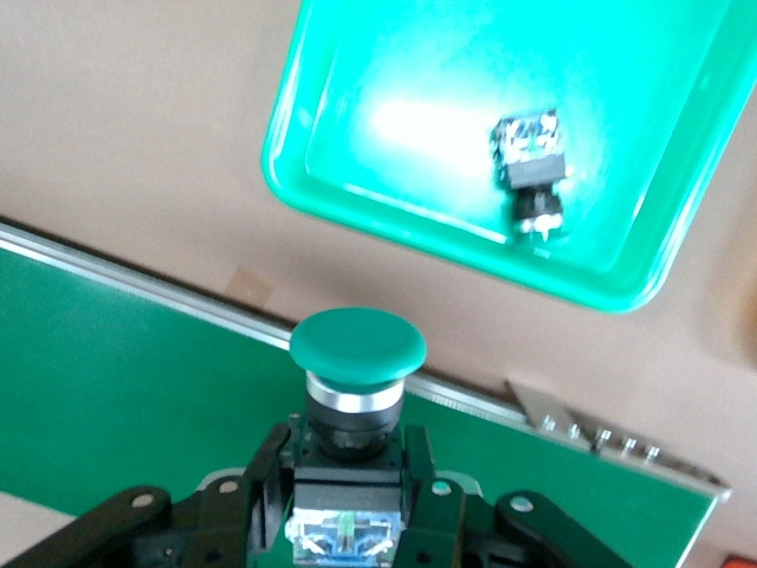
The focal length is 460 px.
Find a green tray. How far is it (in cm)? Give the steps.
Pixel: (398, 88)
Opposite edges: (263, 155), (719, 155)
Size in pixels = 719 − 263 = 456 px
True size ≈ 26.3 cm
Distance from the camera = focal length × true size / size in pixels = 460 × 26.3 / 456 = 26.5 cm
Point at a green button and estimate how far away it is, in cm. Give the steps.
Pixel: (358, 349)
Opposite edges: (290, 349), (425, 349)
Size in pixels = 425 − 290 = 135 px
True size ≈ 4.2 cm
Distance from the camera = focal length × true size / size in pixels = 460 × 4.2 / 135 = 14.3 cm
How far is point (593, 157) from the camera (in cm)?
28.3
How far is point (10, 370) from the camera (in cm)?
25.8
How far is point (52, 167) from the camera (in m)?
0.309
